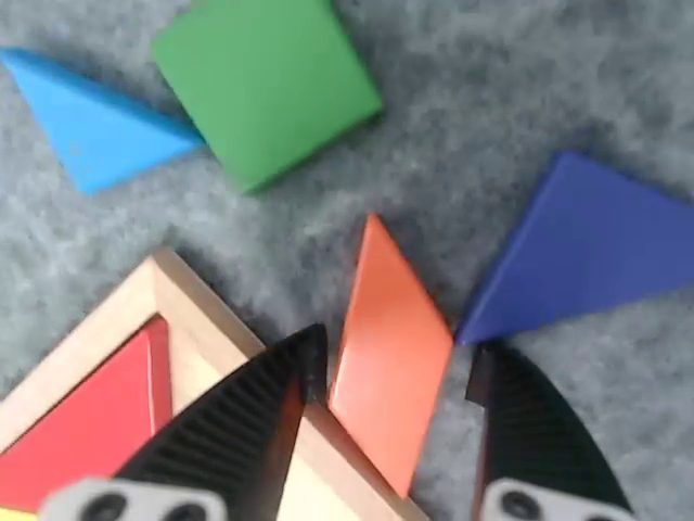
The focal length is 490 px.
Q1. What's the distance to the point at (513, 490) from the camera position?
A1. ~2.9 in

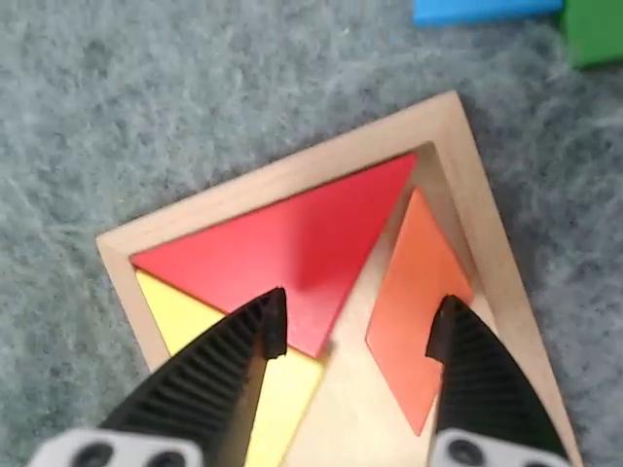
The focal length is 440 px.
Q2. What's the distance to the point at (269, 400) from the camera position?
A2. ~5.6 in

